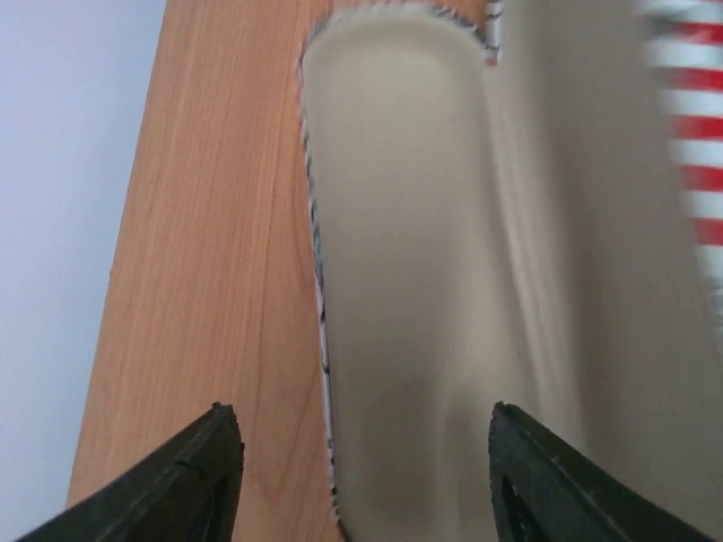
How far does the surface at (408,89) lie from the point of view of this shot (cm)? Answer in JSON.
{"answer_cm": 16.3}
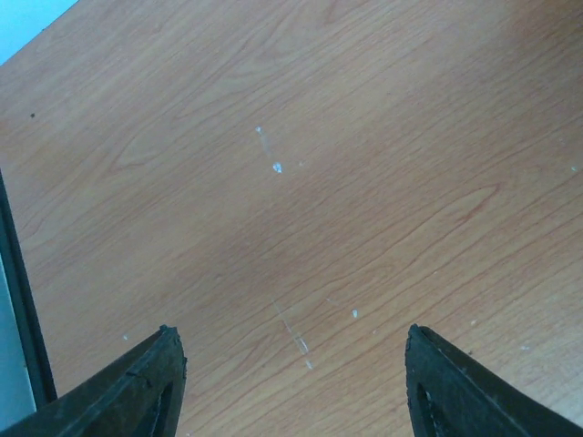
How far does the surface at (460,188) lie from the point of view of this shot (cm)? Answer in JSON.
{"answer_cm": 20.4}
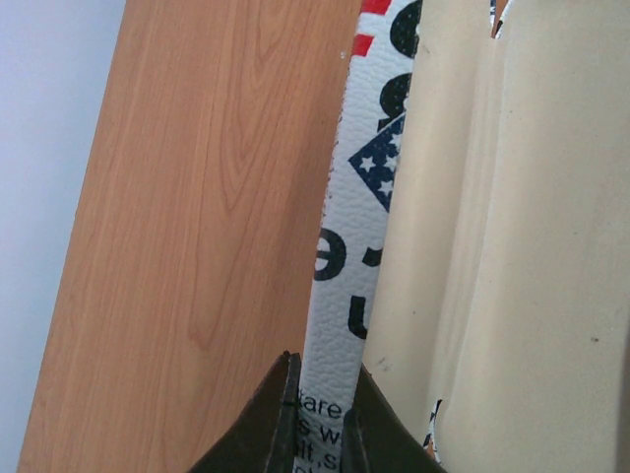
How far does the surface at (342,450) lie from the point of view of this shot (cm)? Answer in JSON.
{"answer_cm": 6.7}
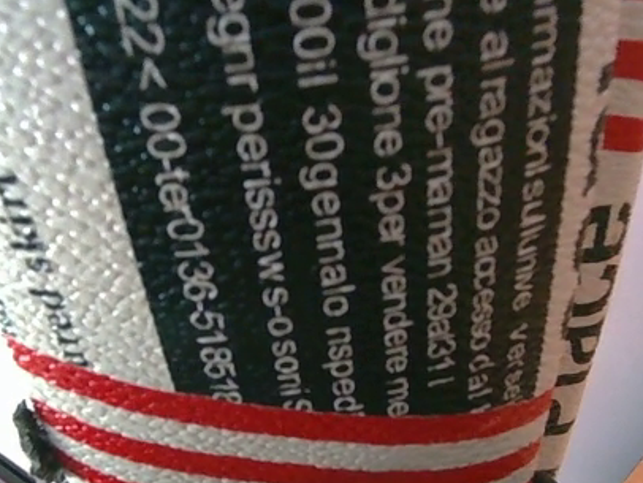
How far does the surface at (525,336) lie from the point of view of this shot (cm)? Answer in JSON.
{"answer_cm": 6.3}
